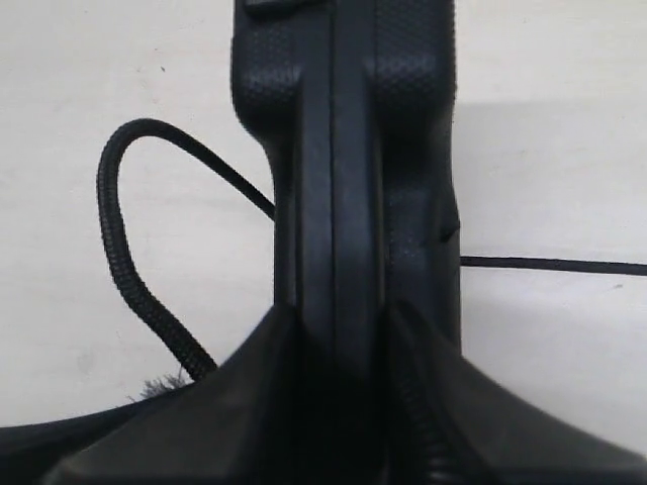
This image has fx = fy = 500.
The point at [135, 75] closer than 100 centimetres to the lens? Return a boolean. true
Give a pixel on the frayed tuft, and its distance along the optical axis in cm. [157, 384], 36.0 centimetres
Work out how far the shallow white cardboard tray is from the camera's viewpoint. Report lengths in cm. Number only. not found
